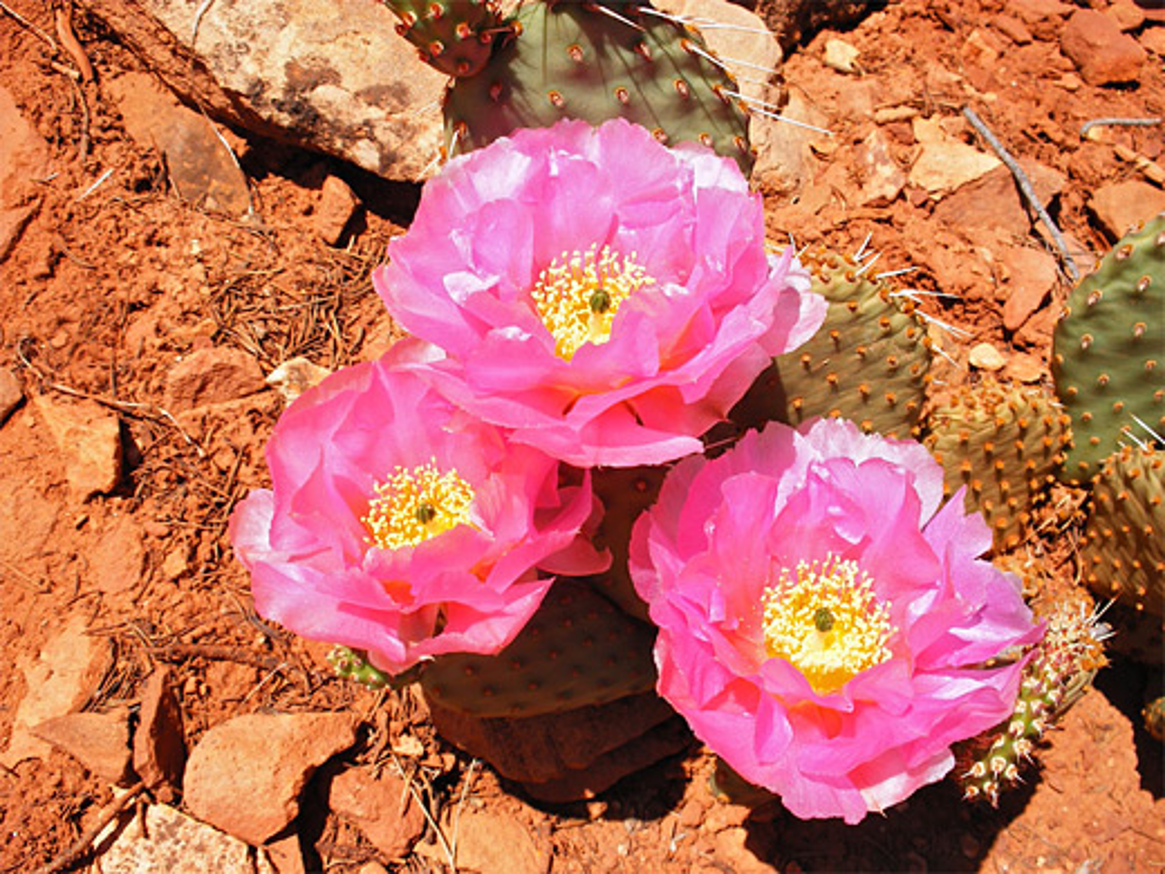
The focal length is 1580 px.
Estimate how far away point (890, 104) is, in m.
0.391
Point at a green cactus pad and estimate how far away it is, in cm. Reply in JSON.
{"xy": [1114, 350], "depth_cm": 29.3}
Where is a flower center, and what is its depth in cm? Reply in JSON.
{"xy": [827, 624], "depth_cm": 22.2}
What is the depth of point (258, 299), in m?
0.336
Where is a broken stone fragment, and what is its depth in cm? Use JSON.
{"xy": [261, 769], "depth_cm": 27.9}
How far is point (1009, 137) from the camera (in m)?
0.389
